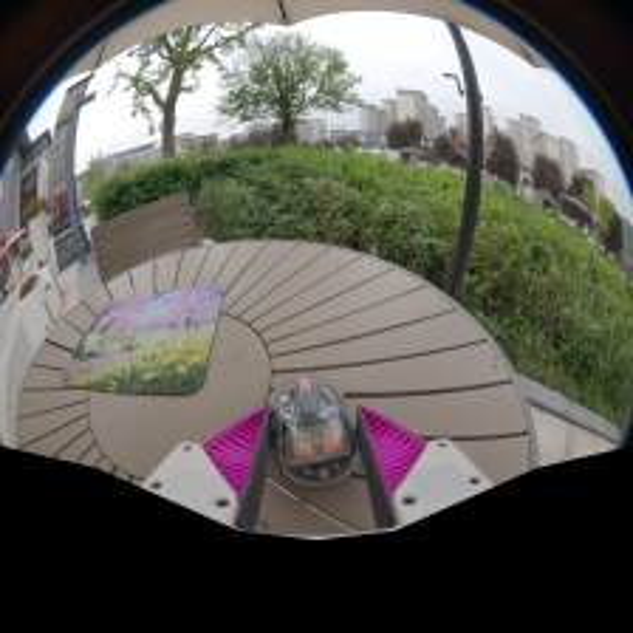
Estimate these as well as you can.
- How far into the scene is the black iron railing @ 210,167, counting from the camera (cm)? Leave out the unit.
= Black iron railing not visible.
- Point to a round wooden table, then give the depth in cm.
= 340,312, 33.6 cm
